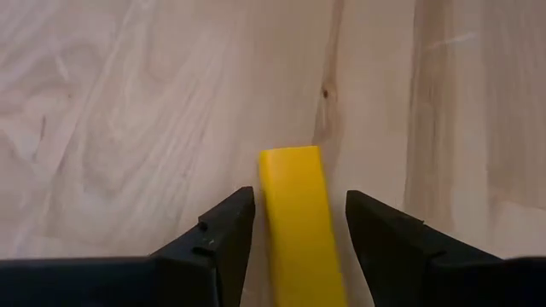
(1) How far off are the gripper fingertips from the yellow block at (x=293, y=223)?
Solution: Around 0.9cm.
